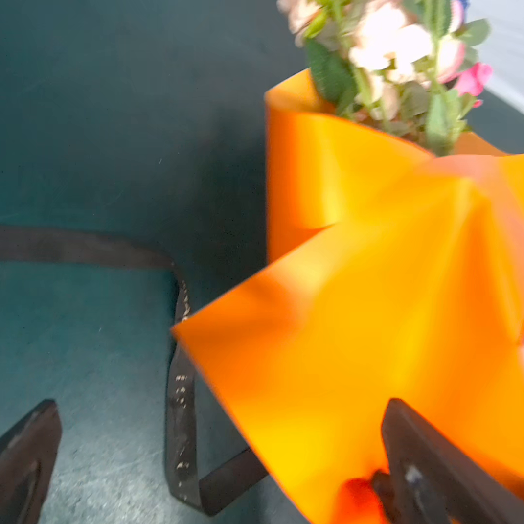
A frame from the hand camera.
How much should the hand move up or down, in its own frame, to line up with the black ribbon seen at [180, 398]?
146 millimeters down
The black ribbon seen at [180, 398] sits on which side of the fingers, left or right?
left
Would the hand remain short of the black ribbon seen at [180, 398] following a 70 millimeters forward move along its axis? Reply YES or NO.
YES
